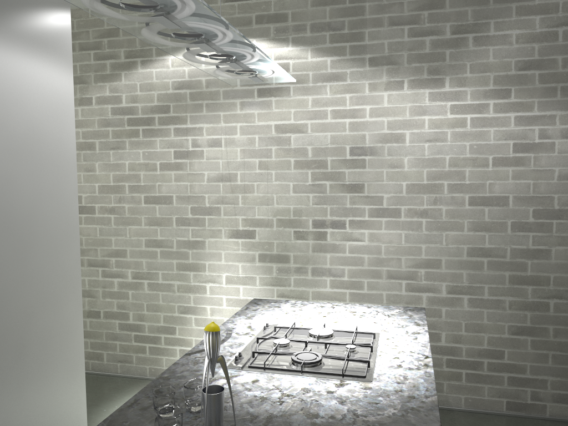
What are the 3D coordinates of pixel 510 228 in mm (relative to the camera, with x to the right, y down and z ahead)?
(1505, 105, 3274)

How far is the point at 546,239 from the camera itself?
3.23 meters

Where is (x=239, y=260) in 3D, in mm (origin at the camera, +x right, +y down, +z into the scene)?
(-336, 362, 3753)

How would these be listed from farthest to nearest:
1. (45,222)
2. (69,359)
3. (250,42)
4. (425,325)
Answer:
(69,359)
(45,222)
(425,325)
(250,42)

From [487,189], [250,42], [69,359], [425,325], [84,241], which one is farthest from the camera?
[84,241]

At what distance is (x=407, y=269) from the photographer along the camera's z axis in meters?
3.45

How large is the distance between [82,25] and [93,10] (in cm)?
317

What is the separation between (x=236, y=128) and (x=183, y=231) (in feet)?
2.94

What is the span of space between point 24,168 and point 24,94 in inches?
14.2

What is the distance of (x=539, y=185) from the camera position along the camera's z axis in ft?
10.5

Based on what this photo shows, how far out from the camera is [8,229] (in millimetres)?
2300

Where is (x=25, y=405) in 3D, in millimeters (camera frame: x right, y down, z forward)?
(-1269, 945, 2412)

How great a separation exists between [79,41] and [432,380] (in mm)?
3699

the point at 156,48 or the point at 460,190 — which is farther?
the point at 156,48

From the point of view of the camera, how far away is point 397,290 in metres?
3.48

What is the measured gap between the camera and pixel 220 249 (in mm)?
3784

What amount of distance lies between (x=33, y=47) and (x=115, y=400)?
251cm

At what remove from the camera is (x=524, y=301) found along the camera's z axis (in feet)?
10.8

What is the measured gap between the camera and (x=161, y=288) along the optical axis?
3933 millimetres

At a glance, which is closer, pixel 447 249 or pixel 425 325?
pixel 425 325

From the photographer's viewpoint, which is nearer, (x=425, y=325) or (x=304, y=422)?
(x=304, y=422)

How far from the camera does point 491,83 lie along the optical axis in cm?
323

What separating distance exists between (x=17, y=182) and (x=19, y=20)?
2.54 feet
